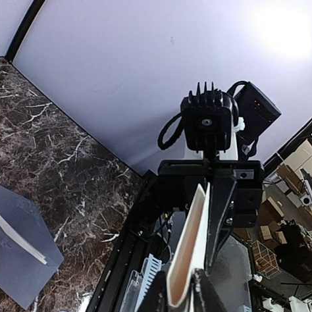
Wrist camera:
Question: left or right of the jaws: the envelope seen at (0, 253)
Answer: Left!

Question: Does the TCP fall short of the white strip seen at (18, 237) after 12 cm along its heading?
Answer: Yes

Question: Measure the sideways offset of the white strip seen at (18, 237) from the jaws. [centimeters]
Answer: 27.7 cm to the left, roughly.

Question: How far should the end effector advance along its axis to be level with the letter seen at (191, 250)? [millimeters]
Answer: Roughly 9 mm.

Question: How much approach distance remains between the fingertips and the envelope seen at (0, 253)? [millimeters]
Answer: About 117 mm.

